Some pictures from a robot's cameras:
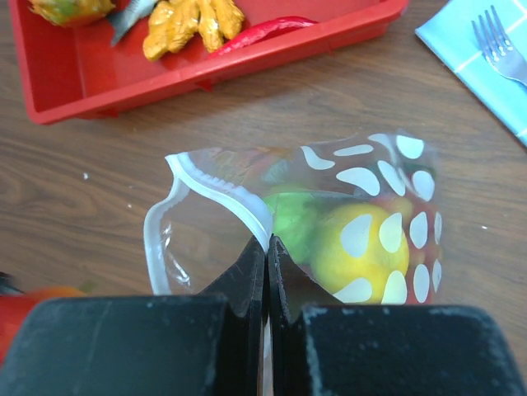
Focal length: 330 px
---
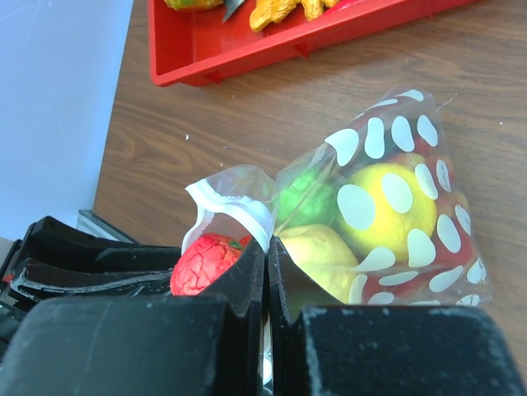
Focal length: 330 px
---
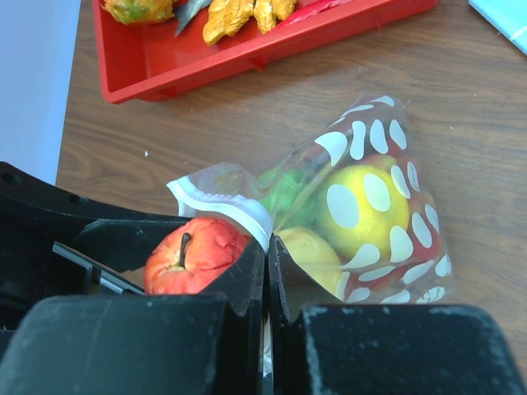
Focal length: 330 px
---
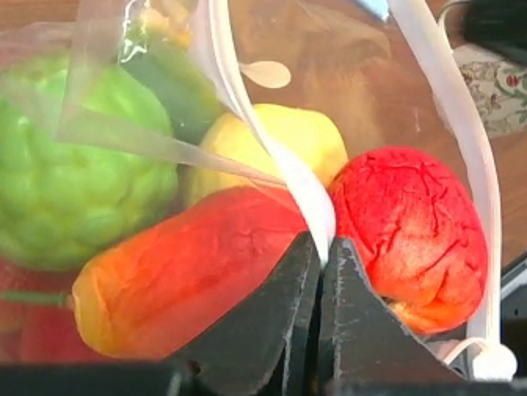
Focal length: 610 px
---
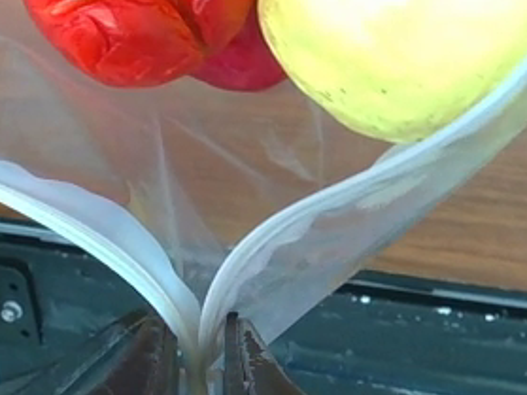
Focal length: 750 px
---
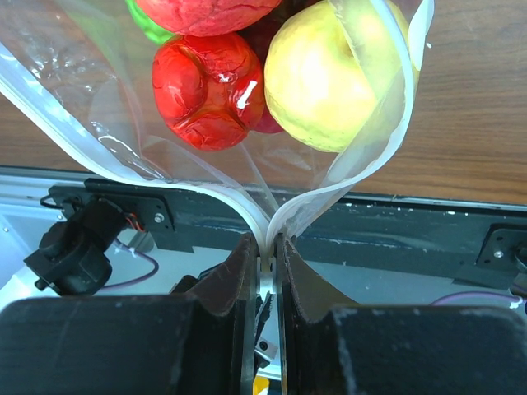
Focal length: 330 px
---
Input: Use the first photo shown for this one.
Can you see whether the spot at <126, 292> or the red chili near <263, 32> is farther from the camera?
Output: spot at <126, 292>
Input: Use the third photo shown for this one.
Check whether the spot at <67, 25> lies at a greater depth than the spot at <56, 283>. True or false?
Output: True.
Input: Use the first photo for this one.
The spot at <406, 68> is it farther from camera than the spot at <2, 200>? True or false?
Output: False.
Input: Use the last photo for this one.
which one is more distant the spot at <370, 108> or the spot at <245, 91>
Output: spot at <245, 91>
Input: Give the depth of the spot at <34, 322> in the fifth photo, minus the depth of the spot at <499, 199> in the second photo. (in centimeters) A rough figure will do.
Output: 16
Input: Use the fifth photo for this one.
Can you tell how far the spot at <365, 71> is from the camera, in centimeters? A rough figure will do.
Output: 20
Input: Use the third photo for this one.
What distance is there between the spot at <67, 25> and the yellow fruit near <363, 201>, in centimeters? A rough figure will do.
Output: 65
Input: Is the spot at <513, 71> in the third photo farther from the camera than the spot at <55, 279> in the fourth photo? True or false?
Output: True.
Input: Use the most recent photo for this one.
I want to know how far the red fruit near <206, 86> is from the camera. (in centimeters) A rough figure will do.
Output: 20
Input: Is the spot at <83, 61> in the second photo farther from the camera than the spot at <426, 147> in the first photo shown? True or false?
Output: True.
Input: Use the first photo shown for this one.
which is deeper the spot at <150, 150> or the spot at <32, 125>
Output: spot at <32, 125>
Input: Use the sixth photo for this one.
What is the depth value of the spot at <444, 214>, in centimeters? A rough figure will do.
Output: 37
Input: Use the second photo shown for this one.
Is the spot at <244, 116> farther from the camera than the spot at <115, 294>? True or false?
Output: True.
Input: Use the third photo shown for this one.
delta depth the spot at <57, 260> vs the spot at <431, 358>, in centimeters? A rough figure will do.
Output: 17
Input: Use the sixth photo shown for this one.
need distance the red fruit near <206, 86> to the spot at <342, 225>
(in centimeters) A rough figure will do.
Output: 27
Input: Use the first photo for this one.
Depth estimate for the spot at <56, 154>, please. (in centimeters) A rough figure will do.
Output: 49
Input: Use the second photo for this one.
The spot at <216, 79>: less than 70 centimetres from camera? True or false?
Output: True.
